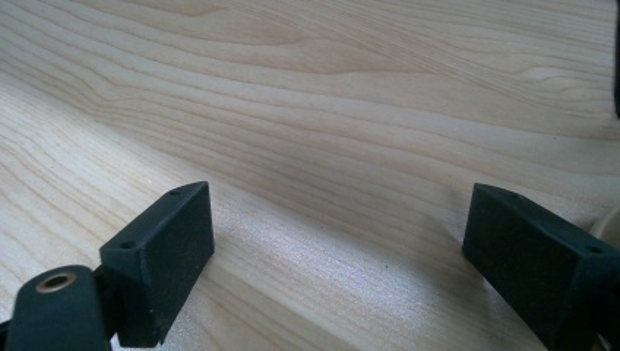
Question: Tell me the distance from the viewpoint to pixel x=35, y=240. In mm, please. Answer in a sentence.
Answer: From the viewpoint of this photo, pixel x=35, y=240 is 107 mm away.

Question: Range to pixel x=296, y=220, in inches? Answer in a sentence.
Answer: Pixel x=296, y=220 sits 4.3 in from the camera.

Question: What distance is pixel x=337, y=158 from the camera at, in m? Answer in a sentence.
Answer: From the lens, pixel x=337, y=158 is about 0.123 m away.

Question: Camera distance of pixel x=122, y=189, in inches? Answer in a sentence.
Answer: The camera is separated from pixel x=122, y=189 by 4.6 in.

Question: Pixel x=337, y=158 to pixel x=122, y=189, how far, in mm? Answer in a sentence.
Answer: The direct distance between pixel x=337, y=158 and pixel x=122, y=189 works out to 81 mm.

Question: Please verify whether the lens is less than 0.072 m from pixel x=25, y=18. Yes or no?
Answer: no

